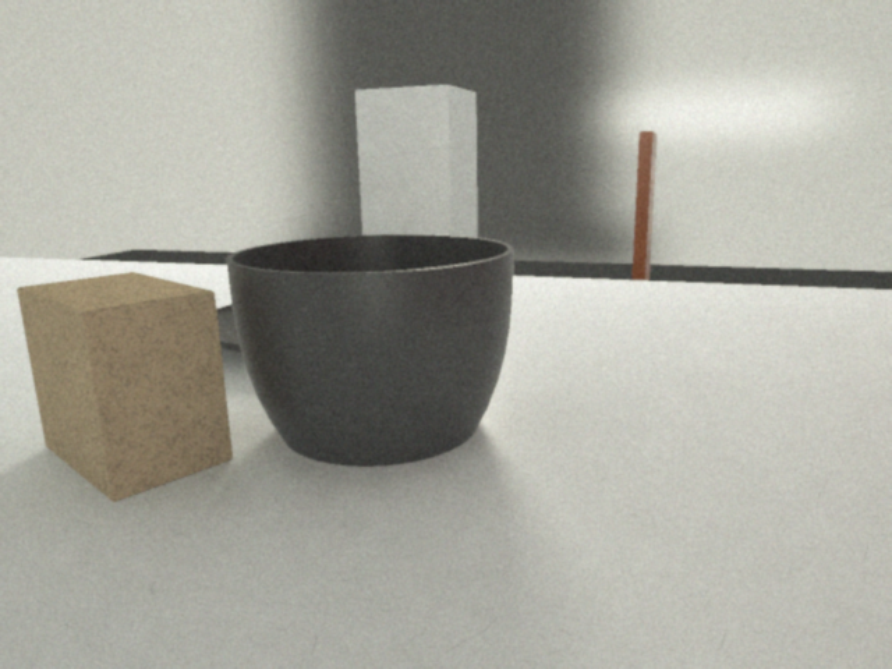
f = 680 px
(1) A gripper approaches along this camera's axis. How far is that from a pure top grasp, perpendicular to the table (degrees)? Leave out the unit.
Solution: 75
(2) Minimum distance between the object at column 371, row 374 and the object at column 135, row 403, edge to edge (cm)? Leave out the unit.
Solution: 0.8
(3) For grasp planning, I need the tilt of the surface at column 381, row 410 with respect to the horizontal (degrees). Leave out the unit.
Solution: 76
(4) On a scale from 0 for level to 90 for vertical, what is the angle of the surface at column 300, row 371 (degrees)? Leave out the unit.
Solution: 81
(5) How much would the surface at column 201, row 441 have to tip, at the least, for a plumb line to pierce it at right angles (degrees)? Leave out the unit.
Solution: 90
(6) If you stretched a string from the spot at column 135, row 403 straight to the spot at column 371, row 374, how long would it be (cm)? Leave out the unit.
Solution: 8.9
